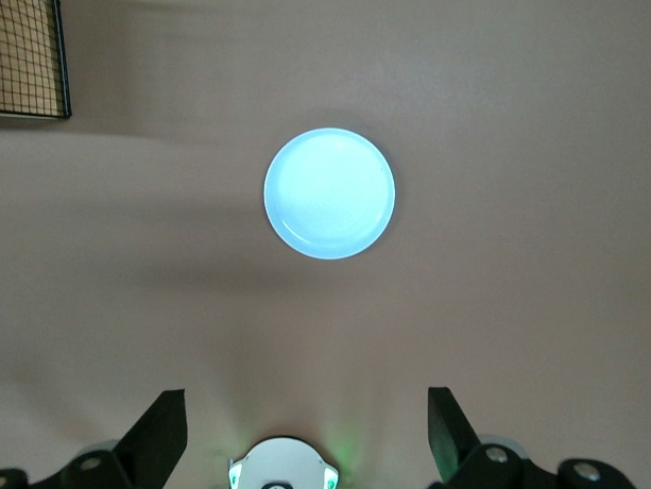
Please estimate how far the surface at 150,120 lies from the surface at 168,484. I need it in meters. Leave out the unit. 0.622
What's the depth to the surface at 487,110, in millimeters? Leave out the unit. 565
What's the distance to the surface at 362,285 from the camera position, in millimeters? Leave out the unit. 632
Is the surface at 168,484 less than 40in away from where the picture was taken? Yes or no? yes
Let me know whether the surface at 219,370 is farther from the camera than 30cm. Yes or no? yes
